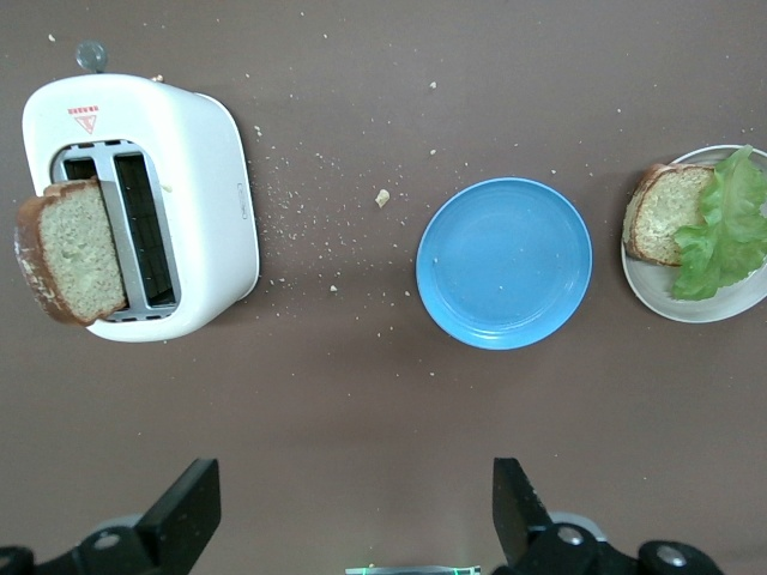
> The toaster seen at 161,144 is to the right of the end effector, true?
No
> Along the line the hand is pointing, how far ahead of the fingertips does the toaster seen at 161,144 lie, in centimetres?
About 21.4 centimetres.
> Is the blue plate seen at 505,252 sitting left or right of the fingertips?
Going by the photo, right.
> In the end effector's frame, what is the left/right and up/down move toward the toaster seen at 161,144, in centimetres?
To center the toaster seen at 161,144 on the tool axis, the gripper moves 16.9 centimetres to the left and 16.1 centimetres up.
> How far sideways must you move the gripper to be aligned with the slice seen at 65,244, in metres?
Just about 0.227 metres to the left.
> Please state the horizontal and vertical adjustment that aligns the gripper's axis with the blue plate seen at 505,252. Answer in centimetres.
Shift 14.5 centimetres to the right and 7.6 centimetres up.
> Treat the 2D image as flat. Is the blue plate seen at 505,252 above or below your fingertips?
In the 2D image, the blue plate seen at 505,252 is above the fingertips.
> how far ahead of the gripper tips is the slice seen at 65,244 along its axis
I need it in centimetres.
That'd be 18.1 centimetres.
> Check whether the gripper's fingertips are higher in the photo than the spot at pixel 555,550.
Yes.
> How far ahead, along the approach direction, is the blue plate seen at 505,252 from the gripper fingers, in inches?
Something like 14.9 inches.
